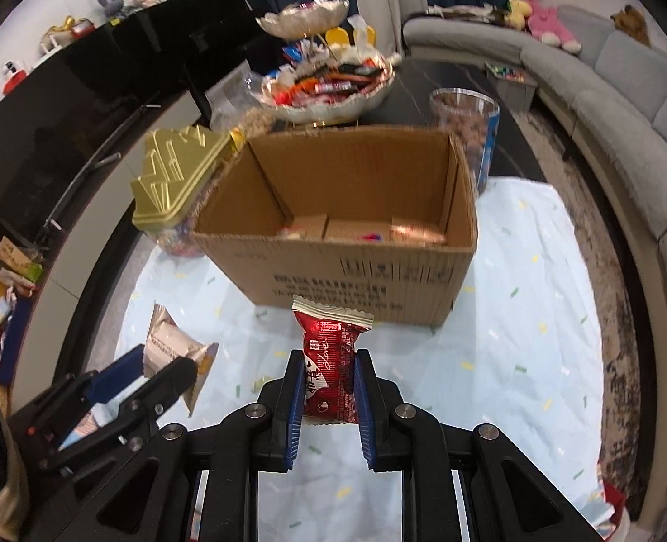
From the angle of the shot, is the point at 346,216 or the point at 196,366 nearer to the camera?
the point at 196,366

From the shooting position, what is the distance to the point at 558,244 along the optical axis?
30.2cm

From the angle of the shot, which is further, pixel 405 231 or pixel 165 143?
pixel 165 143

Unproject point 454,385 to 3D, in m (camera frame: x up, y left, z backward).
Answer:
(-0.117, -0.127, -0.252)

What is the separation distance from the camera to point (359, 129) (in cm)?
25.9

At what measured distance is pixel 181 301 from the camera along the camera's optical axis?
0.380 m

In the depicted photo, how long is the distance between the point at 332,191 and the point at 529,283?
10.98 inches

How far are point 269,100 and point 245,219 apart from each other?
0.309m

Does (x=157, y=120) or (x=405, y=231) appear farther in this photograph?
(x=157, y=120)

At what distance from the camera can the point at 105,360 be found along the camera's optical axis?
846 millimetres

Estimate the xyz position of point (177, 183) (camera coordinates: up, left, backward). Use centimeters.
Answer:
(13.1, 22.6, -34.7)

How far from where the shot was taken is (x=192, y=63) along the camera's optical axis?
46.27 inches

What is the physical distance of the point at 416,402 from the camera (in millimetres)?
252

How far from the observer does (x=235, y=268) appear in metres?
0.258

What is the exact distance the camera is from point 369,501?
0.672ft

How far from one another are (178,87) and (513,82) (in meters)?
1.999

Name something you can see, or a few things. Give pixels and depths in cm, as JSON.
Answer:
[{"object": "light blue cloth", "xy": [529, 311], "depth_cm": 27.2}, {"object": "red snack packet", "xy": [328, 364], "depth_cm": 10.9}, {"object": "box", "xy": [348, 261], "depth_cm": 20.2}]

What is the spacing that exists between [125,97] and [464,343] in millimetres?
2037
